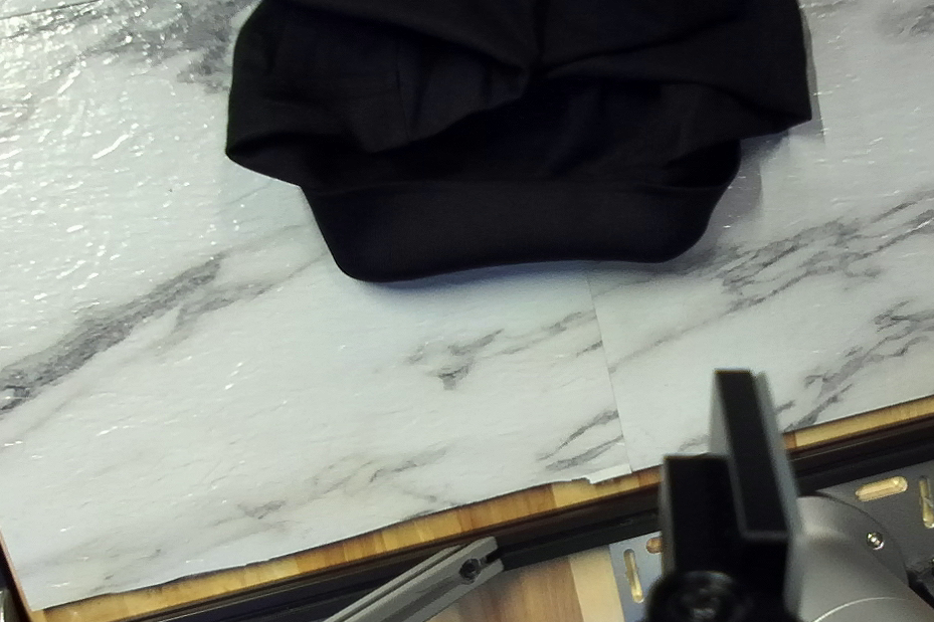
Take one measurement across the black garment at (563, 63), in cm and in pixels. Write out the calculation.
Real span ≈ 26.2 cm
Edges: (234, 63), (804, 63)
Span in pixels = 804 − 234 = 570 px
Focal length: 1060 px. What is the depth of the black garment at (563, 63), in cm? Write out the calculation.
Distance from the camera = focal length × real span ÷ span in pixels = 1060 × 26.2 ÷ 570 = 48.7 cm
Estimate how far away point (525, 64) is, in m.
0.475
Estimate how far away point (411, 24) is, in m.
0.468
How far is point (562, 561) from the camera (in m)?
0.561
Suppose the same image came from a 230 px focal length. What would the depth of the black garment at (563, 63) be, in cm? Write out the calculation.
Distance from the camera = focal length × real span ÷ span in pixels = 230 × 26.2 ÷ 570 = 10.6 cm
